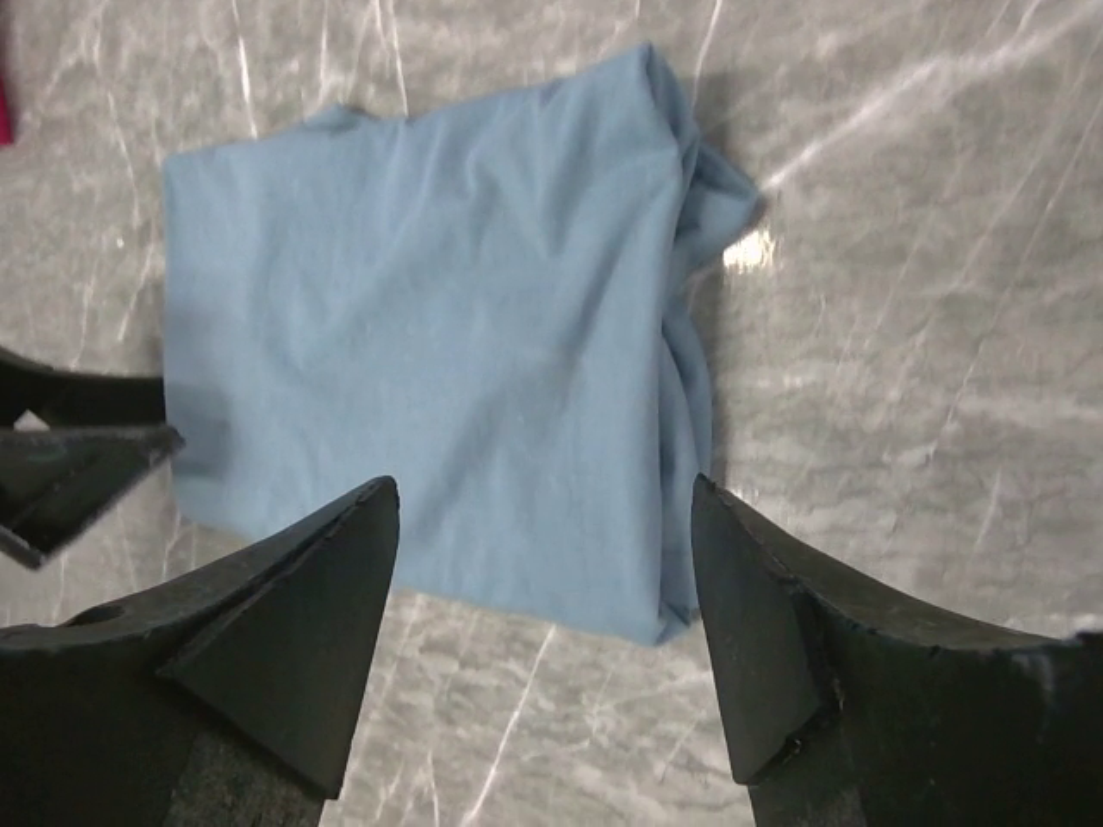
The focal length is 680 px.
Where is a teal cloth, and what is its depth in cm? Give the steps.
Location: (435, 302)
Opposite edges: (399, 587), (473, 101)
Span in the image = √((473 − 399)² + (587 − 101)²) = 492 px
Physical span ≈ 22.9 cm
Distance from the camera = focal length × physical span ÷ span in the image = 680 × 22.9 ÷ 492 = 31.7 cm
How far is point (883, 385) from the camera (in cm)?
23.6
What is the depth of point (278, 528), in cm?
36.9
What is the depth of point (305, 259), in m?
0.350
